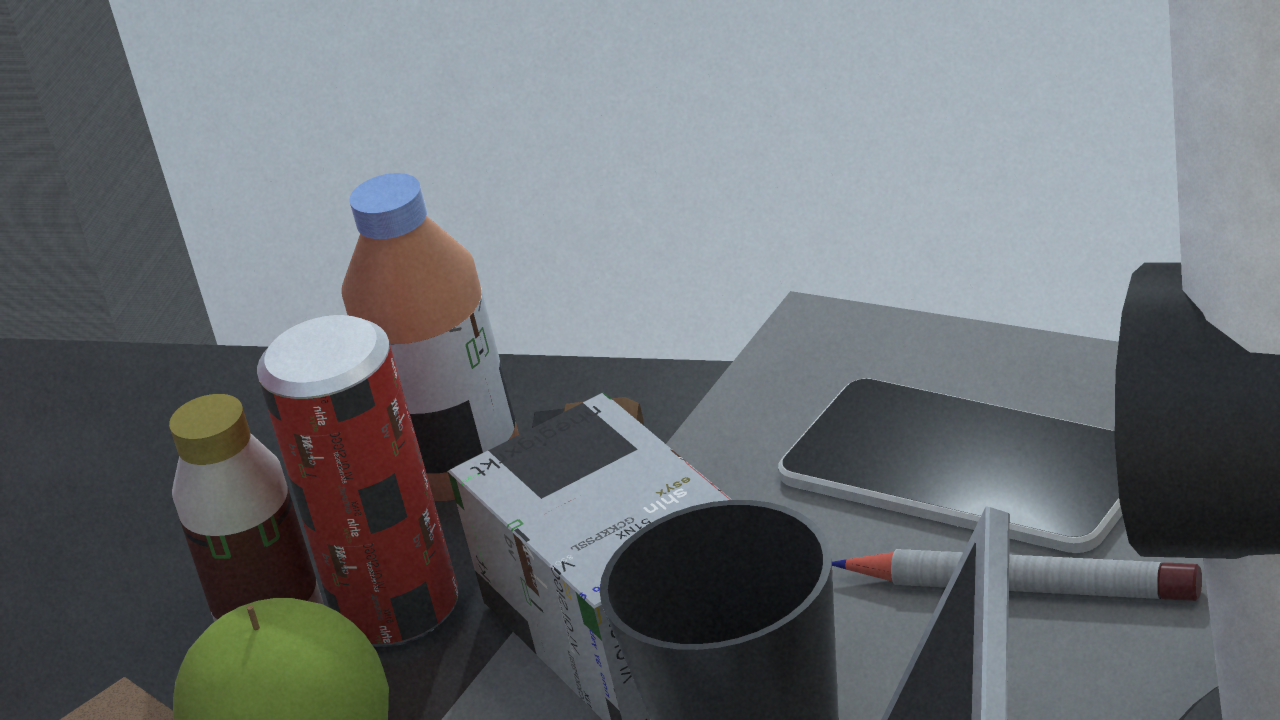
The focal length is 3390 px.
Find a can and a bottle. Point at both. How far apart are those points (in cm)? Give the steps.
Can: at (359, 477), depth: about 132.9 cm
Bottle: at (236, 509), depth: about 135.2 cm
Offset in the image plane: about 5.3 cm
Depth offset = 135.2 - 132.9 = 2.3 cm
Straight-line distance = sqrt(offset in the image plane^2 + depth offset^2) = sqrt(5.3^2 + 2.3^2) = 5.8 cm
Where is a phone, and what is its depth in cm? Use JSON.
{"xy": [961, 463], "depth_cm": 139.4}
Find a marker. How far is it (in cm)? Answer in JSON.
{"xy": [1042, 574], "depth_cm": 132.0}
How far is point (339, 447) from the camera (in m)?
1.320
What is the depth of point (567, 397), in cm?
150.4
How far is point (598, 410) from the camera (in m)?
1.366
